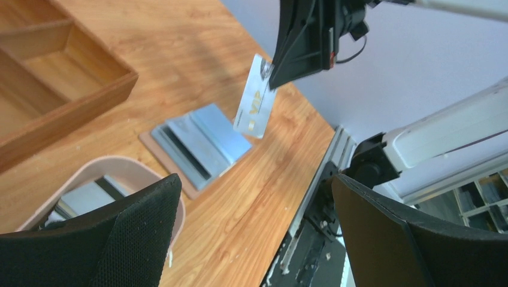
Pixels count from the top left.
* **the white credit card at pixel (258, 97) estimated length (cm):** 8.6
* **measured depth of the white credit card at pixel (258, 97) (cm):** 29.2
